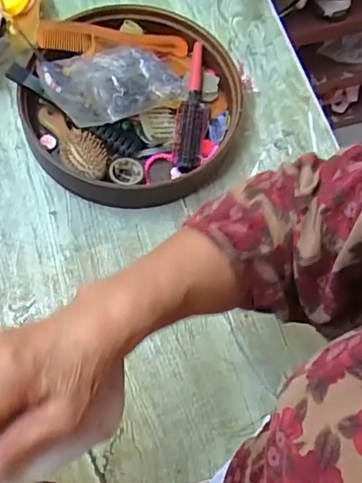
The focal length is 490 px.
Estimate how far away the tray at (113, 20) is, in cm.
66.5
